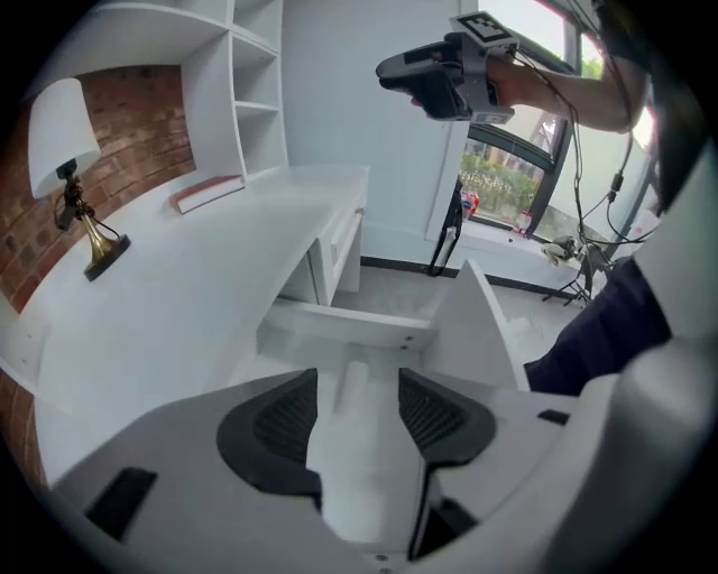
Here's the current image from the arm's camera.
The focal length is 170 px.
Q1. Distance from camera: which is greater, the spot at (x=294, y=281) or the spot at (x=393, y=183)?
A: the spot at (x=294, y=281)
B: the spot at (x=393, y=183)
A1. B: the spot at (x=393, y=183)

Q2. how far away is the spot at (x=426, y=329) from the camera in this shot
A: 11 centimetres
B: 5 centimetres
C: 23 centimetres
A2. C: 23 centimetres

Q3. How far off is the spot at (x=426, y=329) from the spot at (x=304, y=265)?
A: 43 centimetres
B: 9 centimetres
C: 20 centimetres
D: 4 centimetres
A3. C: 20 centimetres

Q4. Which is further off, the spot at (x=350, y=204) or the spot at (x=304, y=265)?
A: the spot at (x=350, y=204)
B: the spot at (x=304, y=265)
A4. A: the spot at (x=350, y=204)

